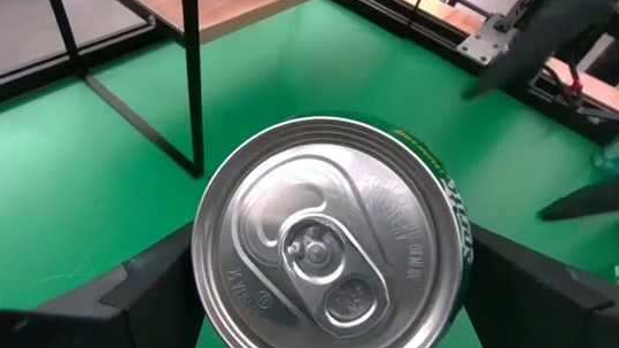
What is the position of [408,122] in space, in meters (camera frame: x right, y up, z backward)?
(0.118, 0.062, -0.449)

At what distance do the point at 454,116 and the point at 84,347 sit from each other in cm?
48.5

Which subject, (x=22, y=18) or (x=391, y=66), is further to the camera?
(x=22, y=18)

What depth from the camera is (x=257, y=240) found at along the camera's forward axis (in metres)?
0.08

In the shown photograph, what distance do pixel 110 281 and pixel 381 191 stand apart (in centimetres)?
5.6

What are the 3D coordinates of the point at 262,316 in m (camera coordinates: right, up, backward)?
(-0.010, -0.030, -0.079)

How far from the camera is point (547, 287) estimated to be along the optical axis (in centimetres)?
6.8

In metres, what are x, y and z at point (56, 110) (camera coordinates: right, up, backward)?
(-0.250, 0.063, -0.357)

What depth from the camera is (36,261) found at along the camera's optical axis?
26.6cm

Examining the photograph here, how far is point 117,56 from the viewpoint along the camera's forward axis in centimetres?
42.4

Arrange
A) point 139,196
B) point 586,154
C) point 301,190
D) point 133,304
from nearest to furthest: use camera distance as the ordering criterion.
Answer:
point 133,304, point 301,190, point 139,196, point 586,154

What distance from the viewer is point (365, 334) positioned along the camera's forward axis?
7.7 centimetres

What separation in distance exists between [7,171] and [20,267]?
0.10 meters

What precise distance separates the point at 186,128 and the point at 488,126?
364 mm

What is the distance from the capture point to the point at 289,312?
0.257 ft

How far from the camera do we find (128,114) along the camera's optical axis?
0.37 metres

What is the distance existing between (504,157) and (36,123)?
0.50 meters

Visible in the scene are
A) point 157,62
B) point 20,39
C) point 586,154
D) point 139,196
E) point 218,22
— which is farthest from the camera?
point 20,39

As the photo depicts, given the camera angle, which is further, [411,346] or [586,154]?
[586,154]

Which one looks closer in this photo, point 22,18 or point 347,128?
point 347,128

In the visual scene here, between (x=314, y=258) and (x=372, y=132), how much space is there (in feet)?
0.10

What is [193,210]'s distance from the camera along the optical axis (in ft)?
1.04

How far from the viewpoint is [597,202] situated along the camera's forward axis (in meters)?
0.14
